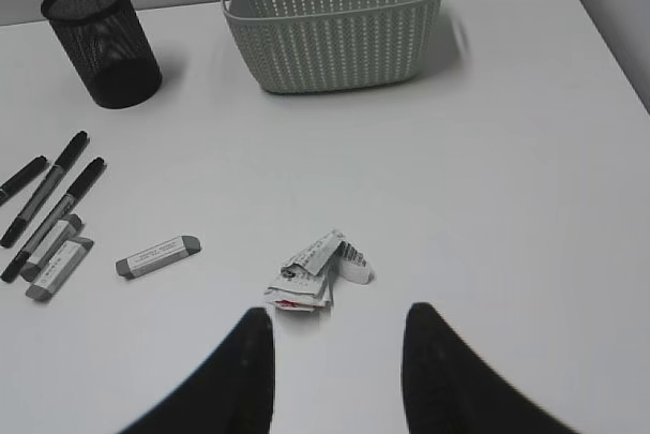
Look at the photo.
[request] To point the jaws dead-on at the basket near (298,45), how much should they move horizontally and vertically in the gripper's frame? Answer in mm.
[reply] 28 mm left; 35 mm up
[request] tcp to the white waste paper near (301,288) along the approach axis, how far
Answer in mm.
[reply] Approx. 217 mm
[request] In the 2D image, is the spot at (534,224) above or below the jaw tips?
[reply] Above
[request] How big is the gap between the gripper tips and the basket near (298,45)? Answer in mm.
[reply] Approx. 388 mm
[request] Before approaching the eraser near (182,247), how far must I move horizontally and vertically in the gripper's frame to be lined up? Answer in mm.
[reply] 113 mm left; 97 mm down
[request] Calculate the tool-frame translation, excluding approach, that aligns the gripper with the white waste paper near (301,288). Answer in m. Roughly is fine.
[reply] 0.02 m left; 0.11 m down
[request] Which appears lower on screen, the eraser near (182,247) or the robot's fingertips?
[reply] The robot's fingertips
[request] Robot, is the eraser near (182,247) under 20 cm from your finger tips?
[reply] Nope
